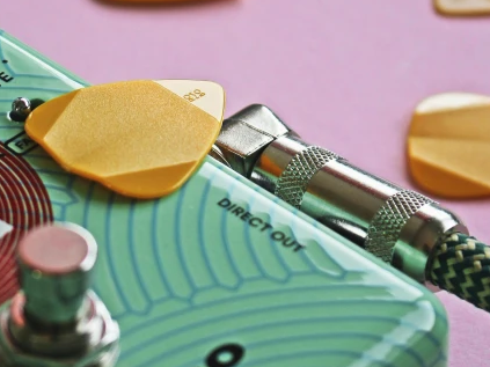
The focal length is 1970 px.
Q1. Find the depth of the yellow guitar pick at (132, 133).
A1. The yellow guitar pick at (132, 133) sits 28.4cm from the camera.

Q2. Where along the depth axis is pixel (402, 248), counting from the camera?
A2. The range from the camera to pixel (402, 248) is 28.6cm.

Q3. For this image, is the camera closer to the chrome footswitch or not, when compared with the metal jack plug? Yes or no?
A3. Yes.

